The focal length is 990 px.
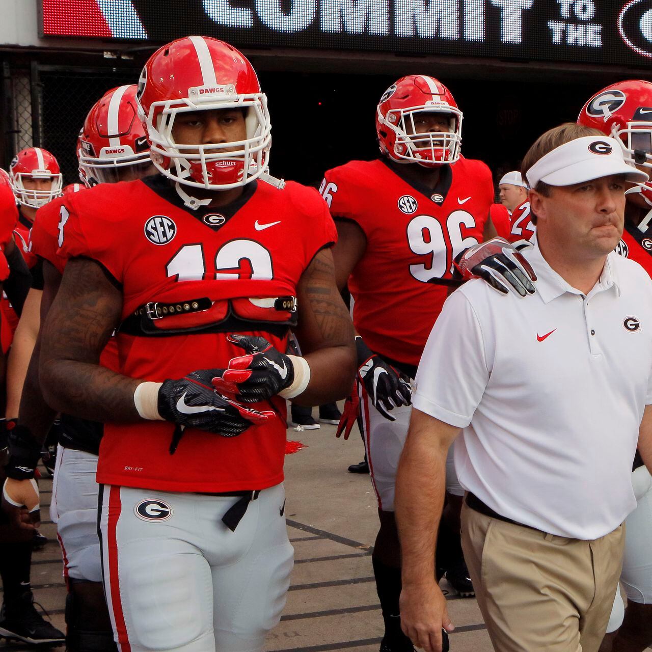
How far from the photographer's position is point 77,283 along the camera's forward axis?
243 cm

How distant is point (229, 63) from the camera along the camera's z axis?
2.58m

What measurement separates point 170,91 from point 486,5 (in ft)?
26.1

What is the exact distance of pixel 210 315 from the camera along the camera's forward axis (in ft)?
8.03

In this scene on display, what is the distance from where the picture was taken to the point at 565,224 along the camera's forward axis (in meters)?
2.43

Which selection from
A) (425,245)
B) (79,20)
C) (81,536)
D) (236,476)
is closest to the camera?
(236,476)

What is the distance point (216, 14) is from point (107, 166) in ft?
19.4

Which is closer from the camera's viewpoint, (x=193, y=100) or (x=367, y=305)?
(x=193, y=100)

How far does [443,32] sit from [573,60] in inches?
58.7

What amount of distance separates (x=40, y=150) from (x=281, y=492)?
19.6 feet

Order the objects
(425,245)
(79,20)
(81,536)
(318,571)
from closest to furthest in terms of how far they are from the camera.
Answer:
(81,536) → (425,245) → (318,571) → (79,20)

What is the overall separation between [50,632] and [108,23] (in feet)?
20.5

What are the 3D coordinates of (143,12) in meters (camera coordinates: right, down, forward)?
(-1.61, -2.77, 8.80)

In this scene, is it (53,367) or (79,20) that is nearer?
(53,367)

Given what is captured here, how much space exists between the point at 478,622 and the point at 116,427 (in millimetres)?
2174

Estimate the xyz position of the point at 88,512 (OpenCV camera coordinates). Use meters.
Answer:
(-0.74, 0.58, 3.10)

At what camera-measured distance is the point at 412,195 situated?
3961 mm

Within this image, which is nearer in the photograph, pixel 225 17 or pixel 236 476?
pixel 236 476

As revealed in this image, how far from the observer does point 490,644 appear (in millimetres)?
3830

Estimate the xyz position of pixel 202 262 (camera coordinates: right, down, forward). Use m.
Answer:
(-0.30, -0.16, 2.46)

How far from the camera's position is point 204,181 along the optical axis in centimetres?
246

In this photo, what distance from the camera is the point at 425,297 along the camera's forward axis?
12.8 feet

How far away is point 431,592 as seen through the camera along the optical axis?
2.33 m
